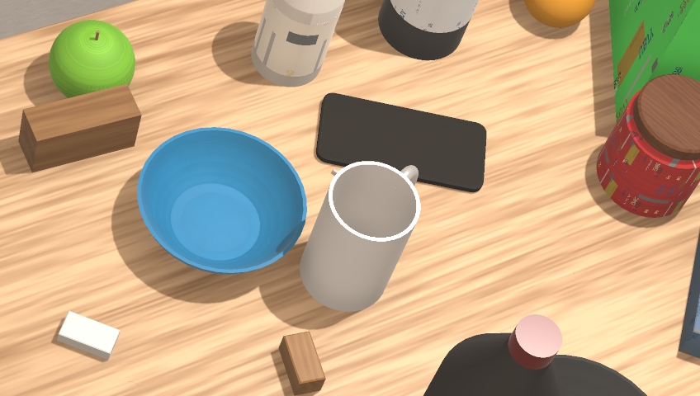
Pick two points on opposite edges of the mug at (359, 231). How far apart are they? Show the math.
Real size ~ 7.0 cm
Endpoints: (317, 215), (403, 249)
Size in pixels = sqrt((403 - 317)**2 + (249 - 215)**2) = 92 px
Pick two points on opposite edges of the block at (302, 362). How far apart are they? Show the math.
Real size ~ 2.6 cm
Endpoints: (286, 368), (318, 357)
Size in pixels = sqrt((318 - 286)**2 + (368 - 357)**2) = 34 px
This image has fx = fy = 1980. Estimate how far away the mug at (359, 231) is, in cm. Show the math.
Depth = focal length * real size / size in pixels = 1980 * 7.0 / 92 = 150.7 cm
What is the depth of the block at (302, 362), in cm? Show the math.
Depth = focal length * real size / size in pixels = 1980 * 2.6 / 34 = 151.4 cm
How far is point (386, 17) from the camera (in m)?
1.697
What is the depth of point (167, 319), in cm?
151.6
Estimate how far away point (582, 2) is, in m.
1.720
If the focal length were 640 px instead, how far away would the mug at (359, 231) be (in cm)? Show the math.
Depth = focal length * real size / size in pixels = 640 * 7.0 / 92 = 48.7 cm
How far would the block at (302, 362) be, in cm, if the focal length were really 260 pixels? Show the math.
Depth = focal length * real size / size in pixels = 260 * 2.6 / 34 = 19.9 cm
